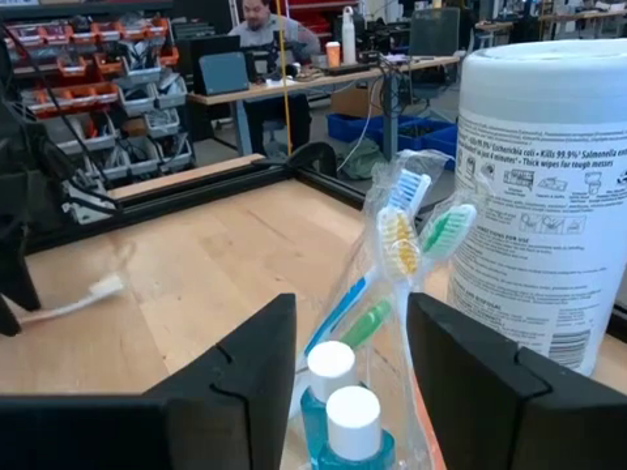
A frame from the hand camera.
Q: Tell me which of pixel (201, 274) and pixel (210, 193) is more distant from the lens.
A) pixel (201, 274)
B) pixel (210, 193)
A: B
Q: Tell me which of pixel (273, 71) and pixel (426, 381) is more distant from the lens.
A) pixel (273, 71)
B) pixel (426, 381)
A: A
Q: Tell me which of pixel (169, 394) and pixel (263, 323) is more distant from the lens.
A) pixel (263, 323)
B) pixel (169, 394)
A: A
Q: Q: distance between pixel (426, 381) and pixel (263, 323)?
A) 2.4 centimeters
B) 3.8 centimeters
A: B
Q: From this vantage point, how far off is pixel (477, 342)?
A) 7.7 centimeters
B) 23.9 centimeters
C) 13.5 centimeters
A: A
Q: Distance, pixel (273, 71) to pixel (477, 342)?
A) 253.7 centimeters
B) 120.6 centimeters
A: A
Q: Find the real distance, not the image one, between pixel (169, 394) and pixel (210, 193).
A) 33.0 centimeters
B) 61.4 centimeters
A: B
